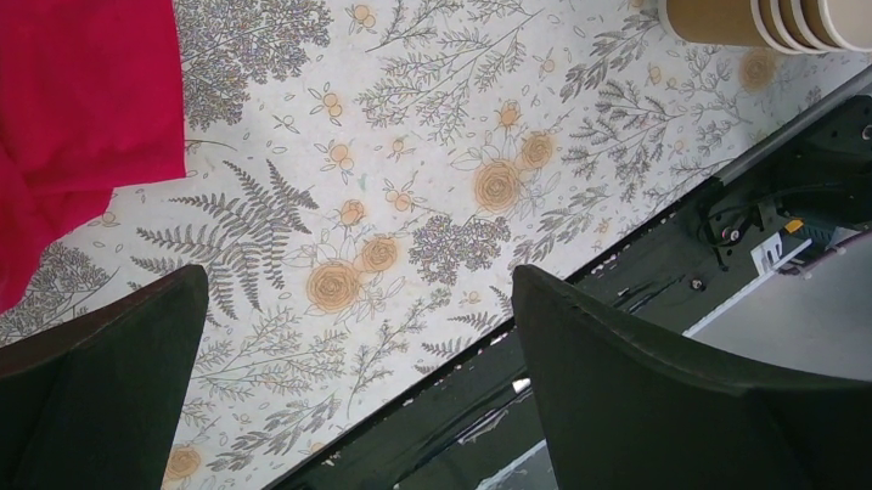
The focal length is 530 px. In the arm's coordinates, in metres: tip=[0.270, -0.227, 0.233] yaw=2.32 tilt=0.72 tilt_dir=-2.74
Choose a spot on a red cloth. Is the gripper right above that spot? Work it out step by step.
Red cloth: pixel (17, 110)
Where the gripper would land: (273, 166)
Offset right in the picture ≈ -0.144 m
Offset up in the picture ≈ 0.039 m
Picture right, in the arm's axes = (cos(yaw), sin(yaw)) = (cos(2.32), sin(2.32)) = (-0.681, 0.732)
Picture up, in the arm's axes = (-sin(yaw), cos(yaw)) = (-0.732, -0.681)
Move = offset right × picture right + offset up × picture up = -0.144 × (-0.681, 0.732) + 0.039 × (-0.732, -0.681) = (0.070, -0.132) m
Target = tip + move = (0.270, -0.227) + (0.070, -0.132) = (0.340, -0.359) m
Length of the move = √(0.070² + (-0.132)²) = 0.149 m
Lined up (within 0.02 m)? 0.149 ≥ 0.02, so no
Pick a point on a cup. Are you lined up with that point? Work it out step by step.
Cup: pixel (705, 10)
Where the gripper would land: (273, 166)
Offset right in the picture ≈ 0.298 m
Offset up in the picture ≈ 0.108 m
Picture right, in the arm's axes = (cos(yaw), sin(yaw)) = (cos(2.32), sin(2.32)) = (-0.681, 0.732)
Picture up, in the arm's axes = (-sin(yaw), cos(yaw)) = (-0.732, -0.681)
Move = offset right × picture right + offset up × picture up = 0.298 × (-0.681, 0.732) + 0.108 × (-0.732, -0.681) = (-0.282, 0.145) m
Target = tip + move = (0.270, -0.227) + (-0.282, 0.145) = (-0.012, -0.082) m
Length of the move = √((-0.282)² + 0.145²) = 0.317 m
Lined up (within 0.02 m)? 0.317 ≥ 0.02, so no
